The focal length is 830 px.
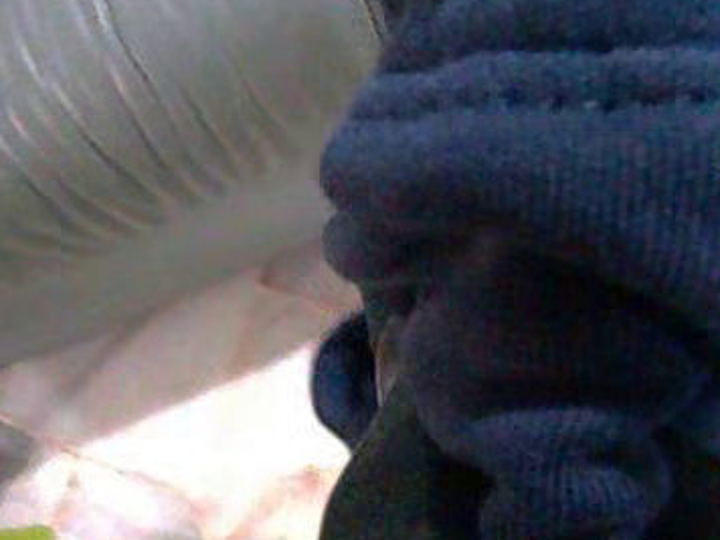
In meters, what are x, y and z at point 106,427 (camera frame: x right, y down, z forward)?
(-0.274, 0.173, 0.930)

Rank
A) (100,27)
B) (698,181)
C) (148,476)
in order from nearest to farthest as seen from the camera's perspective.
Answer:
(698,181) → (100,27) → (148,476)

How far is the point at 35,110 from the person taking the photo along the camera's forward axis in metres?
0.54

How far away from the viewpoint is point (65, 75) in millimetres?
526

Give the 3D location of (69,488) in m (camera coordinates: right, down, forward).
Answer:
(-0.309, 0.235, 0.920)

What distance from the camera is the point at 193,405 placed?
0.90 m

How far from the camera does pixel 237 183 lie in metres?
0.62

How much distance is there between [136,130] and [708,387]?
1.719ft

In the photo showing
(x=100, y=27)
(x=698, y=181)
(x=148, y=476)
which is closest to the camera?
(x=698, y=181)

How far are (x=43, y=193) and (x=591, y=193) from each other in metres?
0.56

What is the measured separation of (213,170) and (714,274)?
55.9cm

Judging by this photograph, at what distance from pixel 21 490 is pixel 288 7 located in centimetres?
67.0

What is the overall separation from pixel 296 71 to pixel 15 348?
0.43m

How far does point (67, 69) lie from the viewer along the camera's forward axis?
1.721 feet

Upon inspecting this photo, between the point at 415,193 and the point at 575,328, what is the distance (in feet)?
0.05

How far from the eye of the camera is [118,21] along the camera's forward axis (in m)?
0.51

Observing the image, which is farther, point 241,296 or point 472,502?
point 241,296

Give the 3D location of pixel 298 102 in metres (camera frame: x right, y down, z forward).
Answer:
(-0.040, -0.112, 0.556)

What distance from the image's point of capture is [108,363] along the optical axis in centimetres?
95.2

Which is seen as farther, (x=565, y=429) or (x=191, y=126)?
(x=191, y=126)

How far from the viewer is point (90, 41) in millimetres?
519

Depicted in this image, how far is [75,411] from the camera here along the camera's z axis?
945mm

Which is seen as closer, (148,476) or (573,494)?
(573,494)
